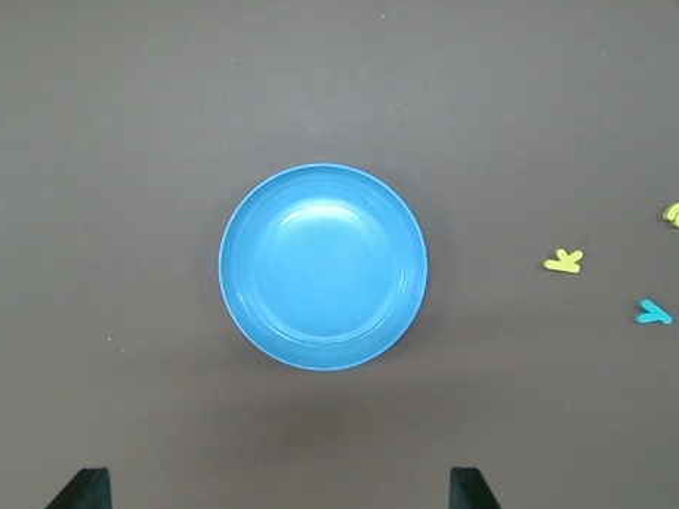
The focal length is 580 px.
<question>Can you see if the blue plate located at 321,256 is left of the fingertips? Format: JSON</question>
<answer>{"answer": false}</answer>
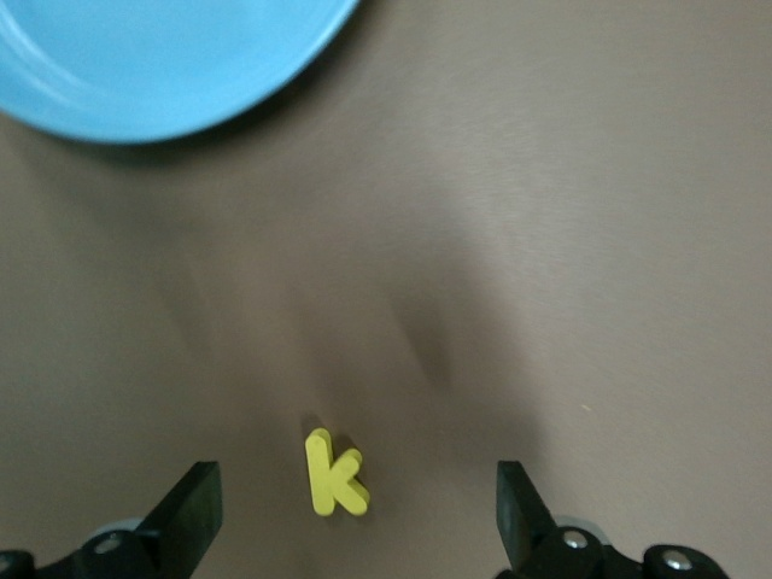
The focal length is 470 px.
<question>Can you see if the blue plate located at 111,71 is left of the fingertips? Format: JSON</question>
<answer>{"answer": true}</answer>
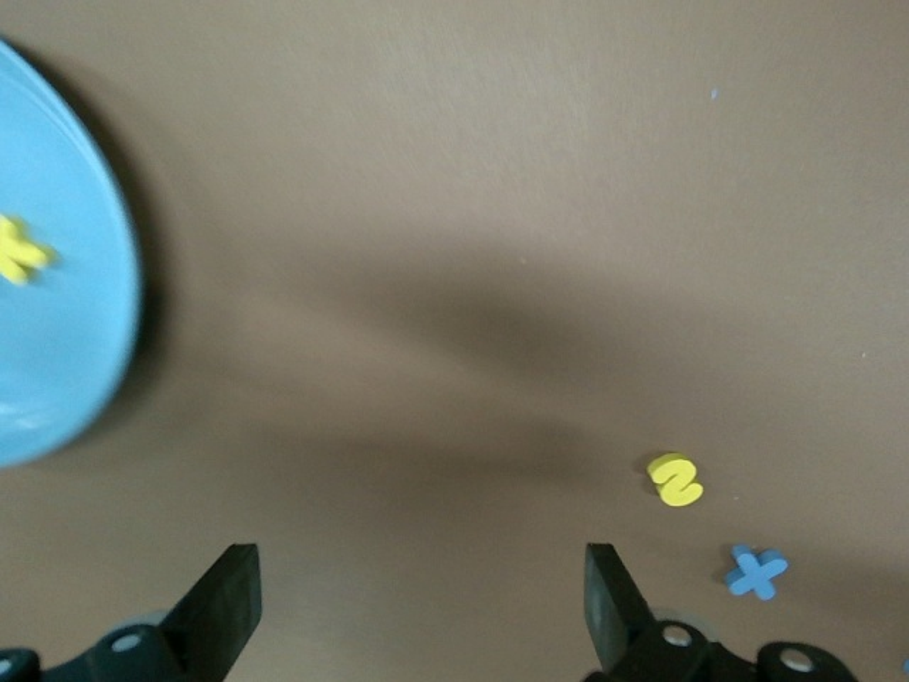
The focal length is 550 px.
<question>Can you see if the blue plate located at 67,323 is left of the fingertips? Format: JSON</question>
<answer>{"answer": true}</answer>
